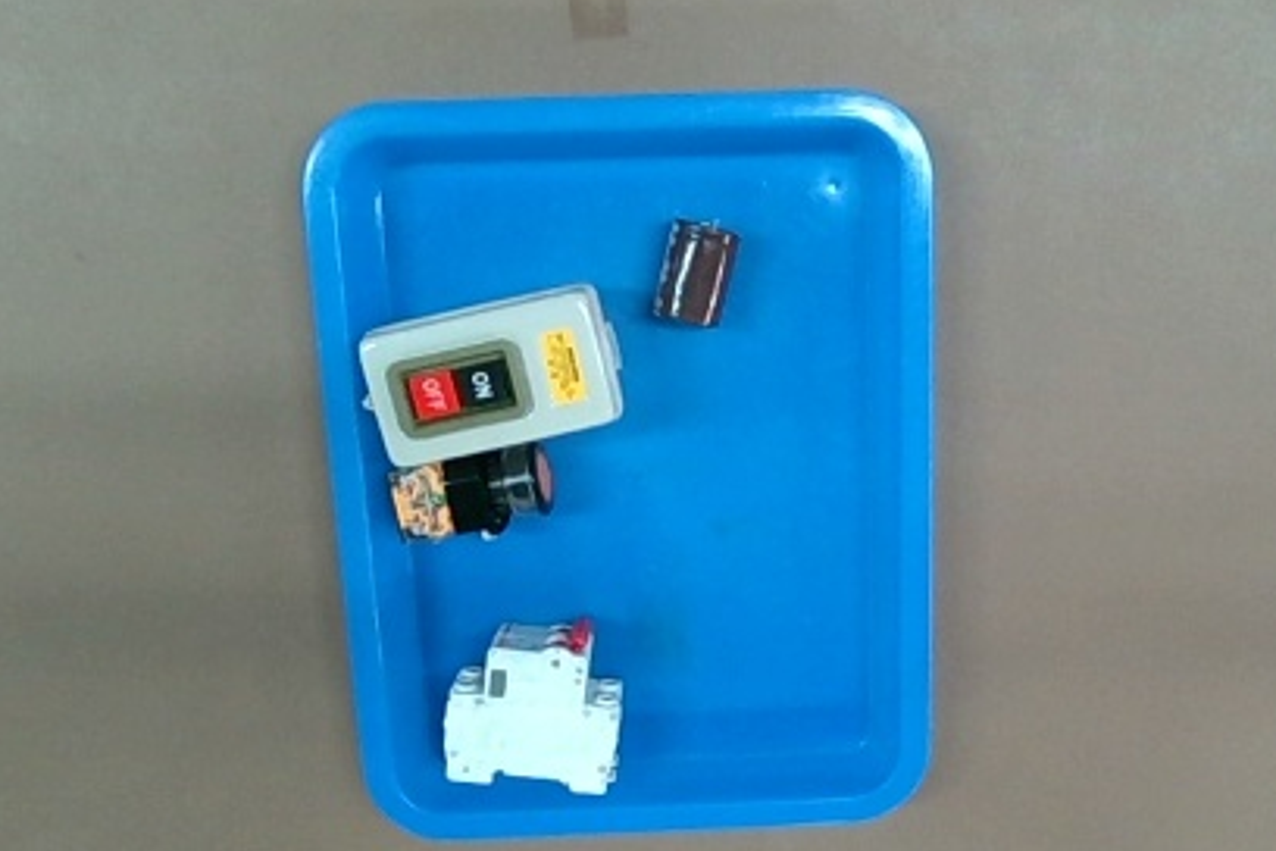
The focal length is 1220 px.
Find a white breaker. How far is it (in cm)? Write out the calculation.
Position in the image: (539, 718)
Endpoints: (445, 708), (620, 708)
Span in pixels = 620 - 445 = 175 px
Real span: about 7.9 cm
Distance from the camera = focal length * real span / span in pixels = 1220 * 7.9 / 175 = 55.1 cm
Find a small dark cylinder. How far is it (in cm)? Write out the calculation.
Position in the image: (698, 273)
Endpoints: (684, 327), (707, 223)
Span in pixels = sqrt((707 - 684)^2 + (327 - 223)^2) = 107 px
Real span: about 4.5 cm
Distance from the camera = focal length * real span / span in pixels = 1220 * 4.5 / 107 = 51.3 cm
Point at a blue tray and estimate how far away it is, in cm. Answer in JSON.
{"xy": [802, 517], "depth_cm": 57.0}
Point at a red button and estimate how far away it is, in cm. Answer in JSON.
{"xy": [436, 395], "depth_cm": 49.5}
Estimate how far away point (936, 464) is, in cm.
56.5
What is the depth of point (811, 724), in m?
0.595
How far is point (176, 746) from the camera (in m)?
0.584
